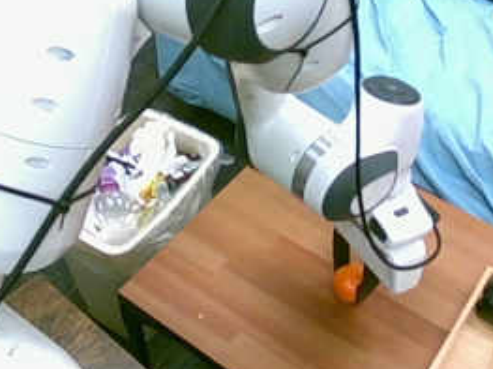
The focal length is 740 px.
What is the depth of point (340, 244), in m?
1.042
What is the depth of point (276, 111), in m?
0.828
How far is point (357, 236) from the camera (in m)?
0.976
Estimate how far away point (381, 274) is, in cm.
94.4
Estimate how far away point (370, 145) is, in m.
0.805
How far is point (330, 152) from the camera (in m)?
0.803
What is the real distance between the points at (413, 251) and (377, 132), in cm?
17.9
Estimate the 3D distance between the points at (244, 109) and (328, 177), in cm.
11.7
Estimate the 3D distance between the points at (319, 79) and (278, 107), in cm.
19.8
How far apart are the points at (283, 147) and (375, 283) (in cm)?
28.9
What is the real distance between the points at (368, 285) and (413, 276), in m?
0.093
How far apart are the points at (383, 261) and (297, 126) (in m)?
0.223
